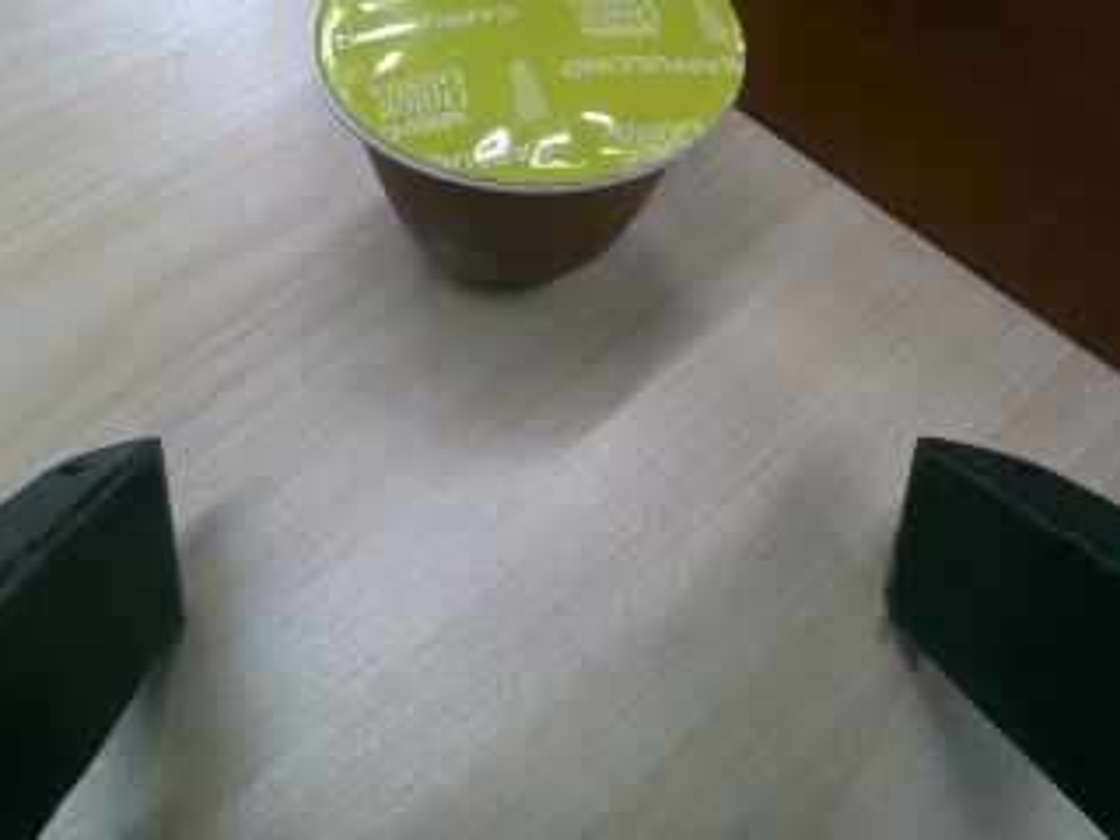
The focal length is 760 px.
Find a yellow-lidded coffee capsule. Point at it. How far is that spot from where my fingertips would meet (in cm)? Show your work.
Where the fingertips would meet: pixel (520, 470), depth ≈ 11.4 cm
Yellow-lidded coffee capsule: pixel (544, 96), depth ≈ 9.0 cm
Forward = object depth - fingertip depth = 9.0 - 11.4 = -2.4 cm
Right of the fingertips ≈ 0.1 cm
Down from the fingertips ≈ -4.6 cm
Total distance = sqrt(forward^2 + right^2 + down^2) = sqrt((-2.4)^2 + 0.1^2 + (-4.6)^2) = 5.2 cm
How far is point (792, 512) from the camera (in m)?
0.11
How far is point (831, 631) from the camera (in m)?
0.10
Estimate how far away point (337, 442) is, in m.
0.11
